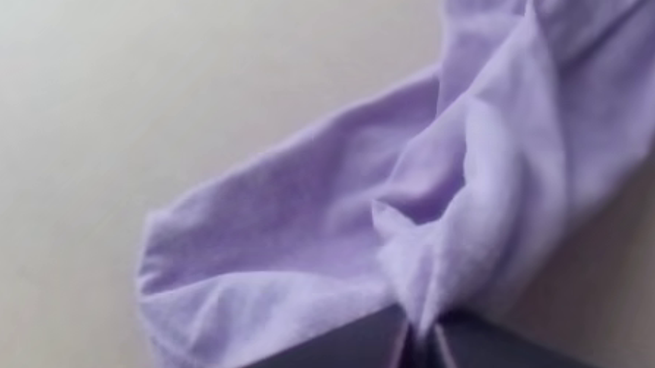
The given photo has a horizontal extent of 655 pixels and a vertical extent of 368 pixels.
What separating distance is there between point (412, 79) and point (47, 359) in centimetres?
22.6

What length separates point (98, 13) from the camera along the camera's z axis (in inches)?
11.00

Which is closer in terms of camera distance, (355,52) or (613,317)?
(613,317)

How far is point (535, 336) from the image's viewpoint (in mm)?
193

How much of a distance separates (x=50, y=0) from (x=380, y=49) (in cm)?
23.1

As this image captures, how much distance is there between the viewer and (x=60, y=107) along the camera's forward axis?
261mm

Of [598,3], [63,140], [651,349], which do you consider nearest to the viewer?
[651,349]

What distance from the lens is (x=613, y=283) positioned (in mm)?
195

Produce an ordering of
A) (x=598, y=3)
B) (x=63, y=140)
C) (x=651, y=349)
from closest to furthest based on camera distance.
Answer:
(x=651, y=349)
(x=598, y=3)
(x=63, y=140)

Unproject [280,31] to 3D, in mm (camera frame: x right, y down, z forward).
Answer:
(-26, -79, 255)

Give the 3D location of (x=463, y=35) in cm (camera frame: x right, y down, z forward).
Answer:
(6.4, -7.2, 23.1)

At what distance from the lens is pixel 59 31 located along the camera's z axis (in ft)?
0.922

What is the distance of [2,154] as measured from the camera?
10.17 inches

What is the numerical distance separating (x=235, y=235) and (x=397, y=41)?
12.3 centimetres

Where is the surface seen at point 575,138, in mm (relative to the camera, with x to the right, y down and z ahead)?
(110, -21, 206)

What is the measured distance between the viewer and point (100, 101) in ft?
0.846

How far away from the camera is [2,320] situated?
0.744ft

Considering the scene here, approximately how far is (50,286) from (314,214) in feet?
0.476

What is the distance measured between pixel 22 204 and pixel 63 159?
36mm

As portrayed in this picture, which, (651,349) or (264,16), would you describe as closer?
(651,349)

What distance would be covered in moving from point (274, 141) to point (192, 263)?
67 millimetres

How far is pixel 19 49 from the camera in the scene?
283 mm
